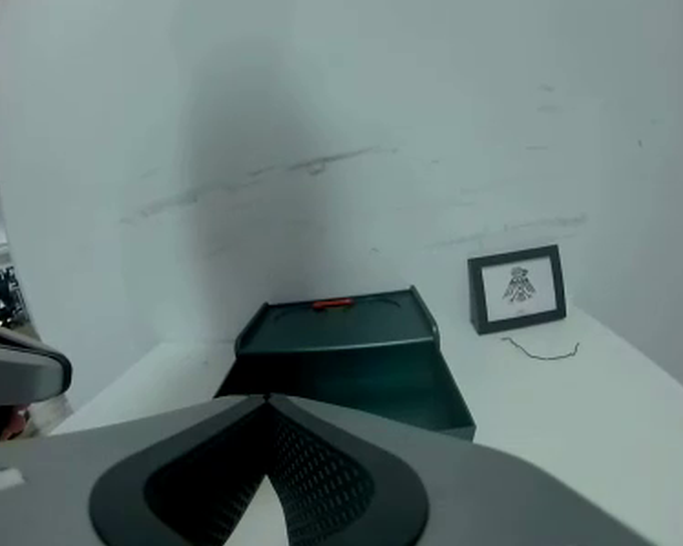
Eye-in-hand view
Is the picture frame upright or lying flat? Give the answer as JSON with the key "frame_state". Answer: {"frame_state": "upright"}
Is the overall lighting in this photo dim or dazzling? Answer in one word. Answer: Dim
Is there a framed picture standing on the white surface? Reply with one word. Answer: Yes
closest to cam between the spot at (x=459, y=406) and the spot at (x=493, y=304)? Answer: The spot at (x=459, y=406)
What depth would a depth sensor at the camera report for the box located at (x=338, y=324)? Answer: About 368 mm
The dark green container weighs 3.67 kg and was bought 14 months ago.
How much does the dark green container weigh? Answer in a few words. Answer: 3.67 kg
